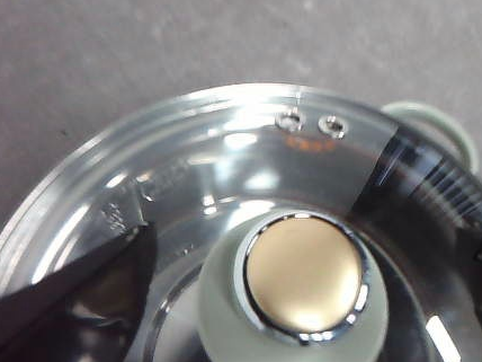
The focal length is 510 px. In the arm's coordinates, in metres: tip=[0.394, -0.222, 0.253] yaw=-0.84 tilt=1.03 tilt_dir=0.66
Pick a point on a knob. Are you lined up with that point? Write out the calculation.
Knob: pixel (305, 279)
Spot straight below the gripper: (291, 300)
Error right in the image ≈ 0.005 m
Error up in the image ≈ 0.007 m
Image right, in the arm's axes = (cos(yaw), sin(yaw)) = (cos(-0.84), sin(-0.84)) = (0.667, -0.745)
Image up, in the arm's axes = (-sin(yaw), cos(yaw)) = (0.745, 0.667)
Move = error right × image right + error up × image up = 0.005 × (0.667, -0.745) + 0.007 × (0.745, 0.667) = (0.009, 0.001) m
Goal = tip + move = (0.394, -0.222) + (0.009, 0.001) = (0.403, -0.221) m
Distance to move = √(0.009² + 0.001²) = 0.009 m
Lined up (within 0.02 m)? 0.009 < 0.02, so yes
